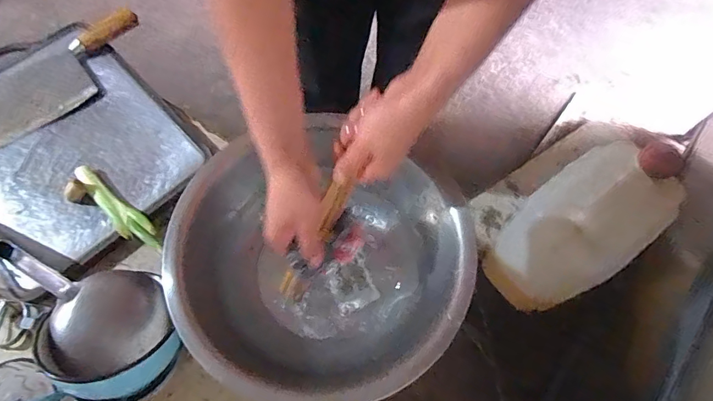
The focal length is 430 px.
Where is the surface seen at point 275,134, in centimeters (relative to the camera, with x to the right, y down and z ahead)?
(-7.8, -6.2, 40.2)

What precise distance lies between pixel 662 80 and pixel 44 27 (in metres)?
2.051

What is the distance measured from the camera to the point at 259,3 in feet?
1.205

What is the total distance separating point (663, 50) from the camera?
5.021ft

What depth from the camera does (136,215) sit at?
54.1cm

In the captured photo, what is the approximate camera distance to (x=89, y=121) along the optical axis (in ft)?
2.005

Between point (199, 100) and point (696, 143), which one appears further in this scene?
point (199, 100)

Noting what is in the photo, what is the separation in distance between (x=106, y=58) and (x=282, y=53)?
0.415 meters

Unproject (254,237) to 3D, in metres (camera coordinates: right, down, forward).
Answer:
(-0.129, 0.046, 0.530)

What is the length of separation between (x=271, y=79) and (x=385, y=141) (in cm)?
11.8

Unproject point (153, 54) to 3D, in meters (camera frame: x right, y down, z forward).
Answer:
(-0.671, -0.482, 1.391)

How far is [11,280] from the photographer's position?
514mm

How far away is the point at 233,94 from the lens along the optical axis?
1.204 meters

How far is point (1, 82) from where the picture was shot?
0.615m

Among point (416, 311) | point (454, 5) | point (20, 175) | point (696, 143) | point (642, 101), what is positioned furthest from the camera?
point (642, 101)

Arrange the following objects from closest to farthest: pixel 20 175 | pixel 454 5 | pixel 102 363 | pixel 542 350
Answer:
pixel 454 5
pixel 102 363
pixel 20 175
pixel 542 350

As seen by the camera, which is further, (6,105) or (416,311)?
(6,105)

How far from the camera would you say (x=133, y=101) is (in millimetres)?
634

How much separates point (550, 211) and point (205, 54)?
1.089m

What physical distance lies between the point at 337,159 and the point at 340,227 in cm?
7.3

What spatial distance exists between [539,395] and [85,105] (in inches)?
39.41

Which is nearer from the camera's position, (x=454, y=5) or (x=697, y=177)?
(x=454, y=5)

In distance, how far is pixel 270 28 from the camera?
0.380 meters
